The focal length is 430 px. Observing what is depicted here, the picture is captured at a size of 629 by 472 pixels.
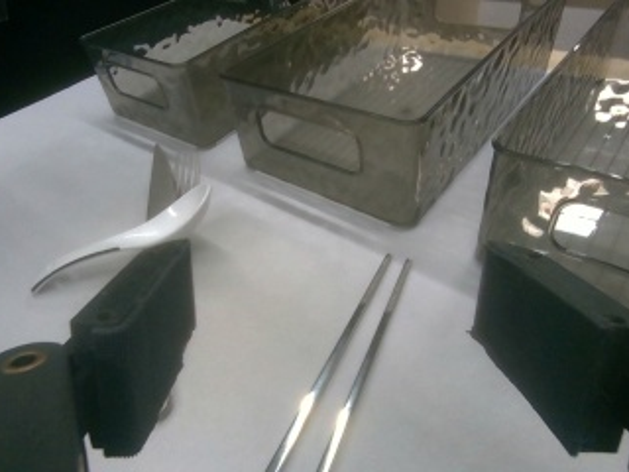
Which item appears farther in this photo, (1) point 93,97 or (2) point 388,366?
(1) point 93,97

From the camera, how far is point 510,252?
0.304ft

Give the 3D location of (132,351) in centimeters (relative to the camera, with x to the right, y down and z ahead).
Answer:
(-2.8, 1.8, 6.5)

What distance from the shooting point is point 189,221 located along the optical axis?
0.842ft

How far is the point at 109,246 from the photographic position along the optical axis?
0.26 meters

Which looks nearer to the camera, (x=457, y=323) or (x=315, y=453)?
(x=315, y=453)

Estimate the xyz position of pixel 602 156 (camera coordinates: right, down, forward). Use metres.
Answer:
(0.200, -0.055, 0.304)

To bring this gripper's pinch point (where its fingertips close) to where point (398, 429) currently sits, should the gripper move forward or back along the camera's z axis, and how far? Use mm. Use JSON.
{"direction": "forward", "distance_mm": 73}

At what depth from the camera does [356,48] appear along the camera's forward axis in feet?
1.34

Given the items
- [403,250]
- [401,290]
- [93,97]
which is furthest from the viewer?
[93,97]

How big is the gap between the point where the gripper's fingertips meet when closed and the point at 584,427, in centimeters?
6.3

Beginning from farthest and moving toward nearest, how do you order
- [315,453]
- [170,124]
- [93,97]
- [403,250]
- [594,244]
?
[93,97]
[170,124]
[403,250]
[594,244]
[315,453]

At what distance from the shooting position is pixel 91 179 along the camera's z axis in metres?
0.35

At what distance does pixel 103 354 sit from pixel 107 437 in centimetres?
1.5

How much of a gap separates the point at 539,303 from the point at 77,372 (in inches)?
3.16

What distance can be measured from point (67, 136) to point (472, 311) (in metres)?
0.40

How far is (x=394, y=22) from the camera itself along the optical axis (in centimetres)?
44.1

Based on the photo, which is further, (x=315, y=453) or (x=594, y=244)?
(x=594, y=244)

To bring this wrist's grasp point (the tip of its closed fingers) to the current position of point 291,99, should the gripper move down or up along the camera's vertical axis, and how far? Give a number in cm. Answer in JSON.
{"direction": "up", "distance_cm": 8.9}

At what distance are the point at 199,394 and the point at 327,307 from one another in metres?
0.08

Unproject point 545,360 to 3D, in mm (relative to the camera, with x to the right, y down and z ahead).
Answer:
(42, 23, 80)

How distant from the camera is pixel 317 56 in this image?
0.37 meters

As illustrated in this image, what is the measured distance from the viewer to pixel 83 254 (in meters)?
0.26

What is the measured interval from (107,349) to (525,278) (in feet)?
0.25

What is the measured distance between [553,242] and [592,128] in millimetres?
179

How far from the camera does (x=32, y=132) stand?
43.0 cm

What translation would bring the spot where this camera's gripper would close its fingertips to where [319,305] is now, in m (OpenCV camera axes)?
(-0.001, 0.032, 0.125)
